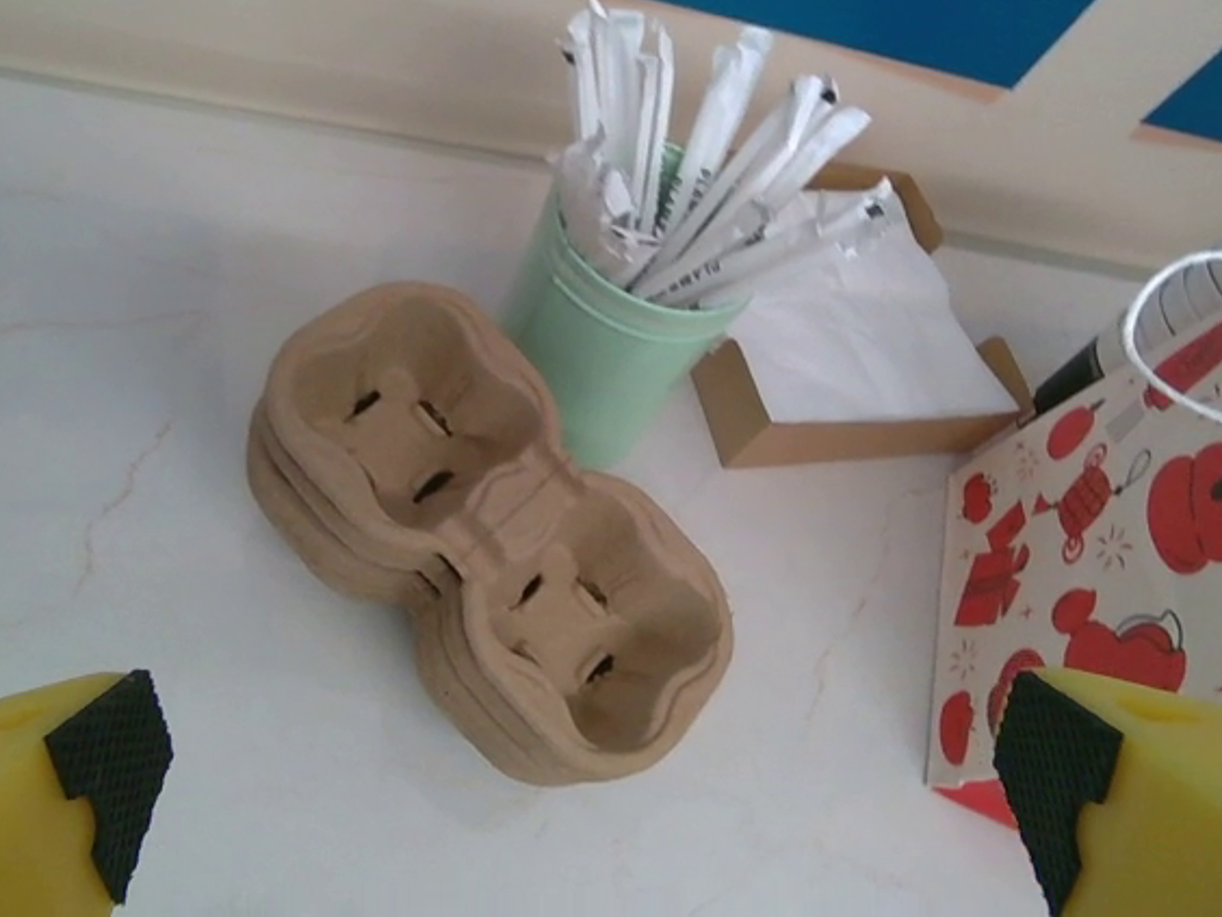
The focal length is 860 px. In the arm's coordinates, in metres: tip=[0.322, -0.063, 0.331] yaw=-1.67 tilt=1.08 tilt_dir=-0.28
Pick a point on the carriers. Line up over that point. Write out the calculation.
Carriers: at (497, 549)
Spot straight below the gripper: (327, 903)
Gap right in the image ≈ 0.037 m
Gap up in the image ≈ 0.111 m
Image right, in the arm's axes = (cos(yaw), sin(yaw)) = (cos(-1.67), sin(-1.67)) = (-0.099, -0.995)
Image up, in the arm's axes = (-sin(yaw), cos(yaw)) = (0.995, -0.099)
Move = gap right × image right + gap up × image up = 0.037 × (-0.099, -0.995) + 0.111 × (0.995, -0.099) = (0.107, -0.048) m
Target = tip + move = (0.322, -0.063) + (0.107, -0.048) = (0.429, -0.111) m
Length of the move = √(0.107² + (-0.048)²) = 0.117 m
Lined up already (within 0.02 m)? 0.117 ≥ 0.02, so no
